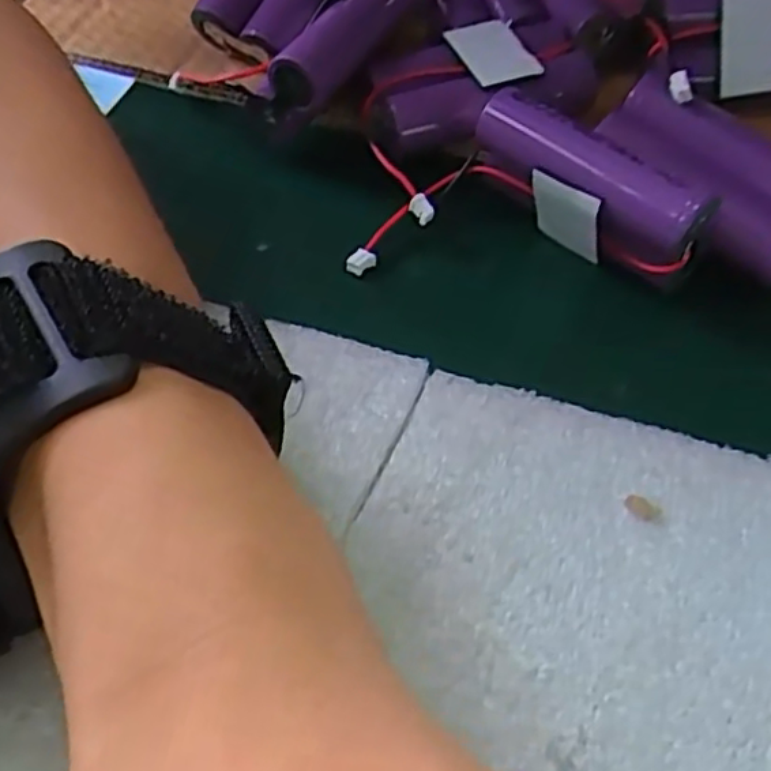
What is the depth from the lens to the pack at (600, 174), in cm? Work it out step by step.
Edge pixels: (475, 133), (694, 252)
Real size across the view ~ 6.7 cm
Size in pixels = sqrt((694 - 475)**2 + (252 - 133)**2) = 249 px
Focal length ~ 810 px
Distance = focal length * real size / size in pixels = 810 * 6.7 / 249 = 21.8 cm
